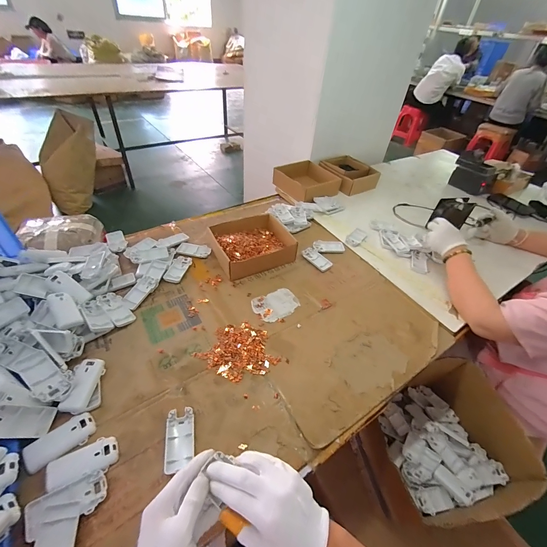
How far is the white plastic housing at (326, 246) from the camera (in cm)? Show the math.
Endpoints: (312, 246), (345, 248)
Physical span ≈ 10.3 cm
Span in pixels = √((345 − 312)² + (248 − 246)²) = 33 px
Focal length ≈ 270 px
Depth = focal length × physical span ÷ span in pixels = 270 × 10.3 ÷ 33 = 84.3 cm
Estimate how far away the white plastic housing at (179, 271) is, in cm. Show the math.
Endpoints: (185, 257), (169, 282)
Physical span ≈ 8.2 cm
Span in pixels = √((185 − 169)² + (282 − 257)²) = 30 px
Depth = focal length × physical span ÷ span in pixels = 270 × 8.2 ÷ 30 = 73.8 cm
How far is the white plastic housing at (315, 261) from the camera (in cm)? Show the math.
Endpoints: (304, 249), (328, 270)
Physical span ≈ 9.5 cm
Span in pixels = √((328 − 304)² + (270 − 249)²) = 32 px
Depth = focal length × physical span ÷ span in pixels = 270 × 9.5 ÷ 32 = 80.2 cm
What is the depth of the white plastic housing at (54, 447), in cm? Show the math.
Endpoints: (23, 465), (94, 420)
Physical span ≈ 13.7 cm
Span in pixels = √((94 − 23)² + (465 − 420)²) = 84 px
Depth = focal length × physical span ÷ span in pixels = 270 × 13.7 ÷ 84 = 44.0 cm
